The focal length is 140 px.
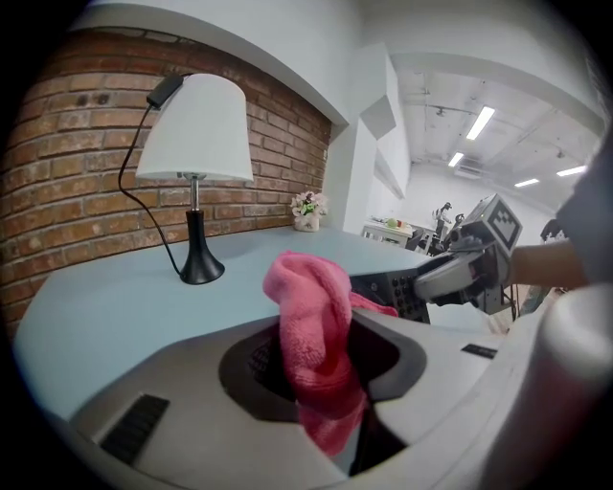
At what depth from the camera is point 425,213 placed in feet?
12.86

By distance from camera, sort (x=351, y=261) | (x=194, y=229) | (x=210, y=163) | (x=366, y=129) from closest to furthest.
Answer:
(x=210, y=163), (x=194, y=229), (x=351, y=261), (x=366, y=129)

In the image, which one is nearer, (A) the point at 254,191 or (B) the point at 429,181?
(A) the point at 254,191

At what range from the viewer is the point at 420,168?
146.99 inches

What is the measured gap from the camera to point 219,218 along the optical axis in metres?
0.47

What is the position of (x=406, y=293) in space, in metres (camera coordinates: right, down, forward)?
(0.106, 0.059, 0.143)

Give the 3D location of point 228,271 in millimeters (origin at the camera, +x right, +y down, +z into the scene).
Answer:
(-186, 65, 285)

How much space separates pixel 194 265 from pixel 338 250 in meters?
0.42

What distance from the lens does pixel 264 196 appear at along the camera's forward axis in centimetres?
59.3

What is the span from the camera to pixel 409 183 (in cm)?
402.8

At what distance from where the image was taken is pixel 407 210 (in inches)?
166.17

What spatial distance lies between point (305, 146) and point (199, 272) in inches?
28.92

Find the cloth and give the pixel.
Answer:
(316,340)

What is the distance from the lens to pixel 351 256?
0.47 m

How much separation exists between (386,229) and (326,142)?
2.556 ft

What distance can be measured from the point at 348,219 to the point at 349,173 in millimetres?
280

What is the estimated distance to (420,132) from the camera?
8.255 ft

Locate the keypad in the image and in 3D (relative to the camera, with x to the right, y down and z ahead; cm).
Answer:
(397,291), at (9.1, 5.5, 14.1)

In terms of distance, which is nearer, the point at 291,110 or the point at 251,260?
the point at 251,260
